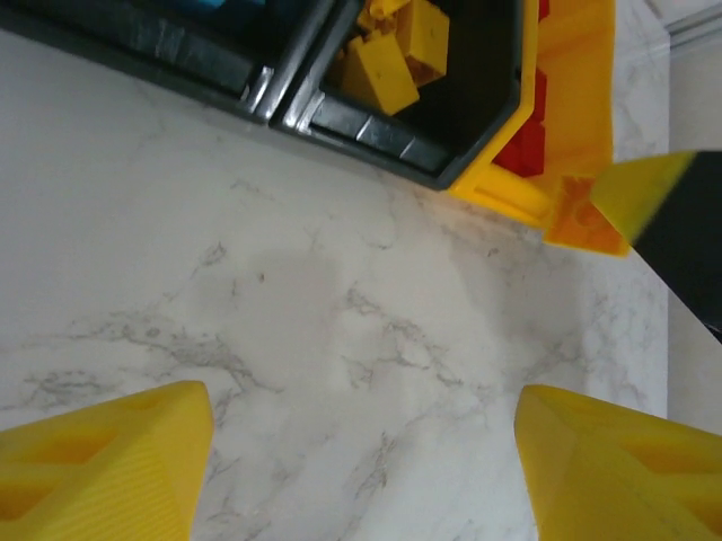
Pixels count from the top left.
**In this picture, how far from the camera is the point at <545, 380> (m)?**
0.396

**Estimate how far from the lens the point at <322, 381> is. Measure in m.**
0.247

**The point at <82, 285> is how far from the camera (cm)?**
17.7

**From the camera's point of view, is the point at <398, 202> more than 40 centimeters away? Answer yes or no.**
no

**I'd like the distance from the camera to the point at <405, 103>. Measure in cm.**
24.7

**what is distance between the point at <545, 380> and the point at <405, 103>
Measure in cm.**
28.2

